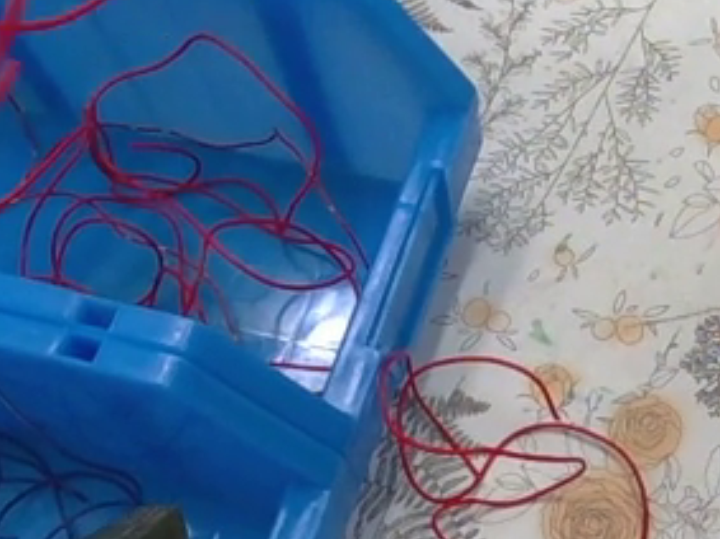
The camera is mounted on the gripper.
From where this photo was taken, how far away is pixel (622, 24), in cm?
Roughly 46 centimeters.
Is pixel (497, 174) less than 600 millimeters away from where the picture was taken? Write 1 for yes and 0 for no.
1
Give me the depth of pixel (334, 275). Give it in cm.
The camera is 42 centimeters from pixel (334, 275).
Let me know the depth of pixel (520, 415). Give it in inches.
15 inches, roughly.
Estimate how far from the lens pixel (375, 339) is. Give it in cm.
Roughly 34 centimeters.
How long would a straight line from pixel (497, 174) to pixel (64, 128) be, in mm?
It's about 201 millimeters.
